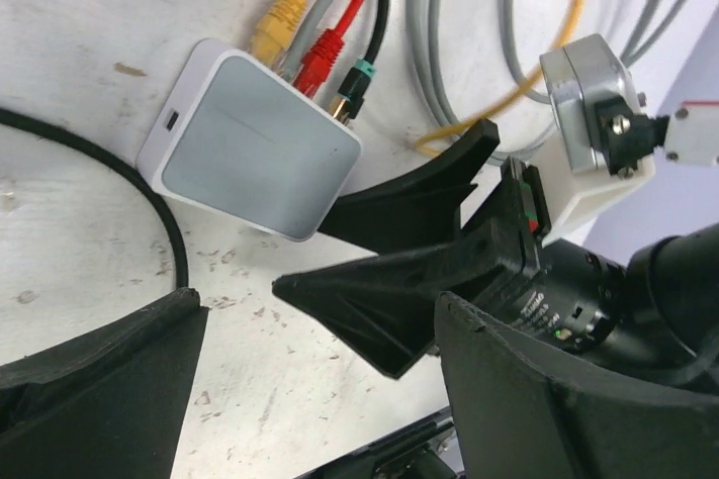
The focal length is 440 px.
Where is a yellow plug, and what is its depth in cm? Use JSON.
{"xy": [278, 24], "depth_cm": 18.8}
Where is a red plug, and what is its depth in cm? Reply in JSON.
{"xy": [320, 58], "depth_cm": 21.0}
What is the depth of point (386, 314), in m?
0.212
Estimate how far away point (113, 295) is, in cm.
22.1
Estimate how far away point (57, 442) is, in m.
0.073
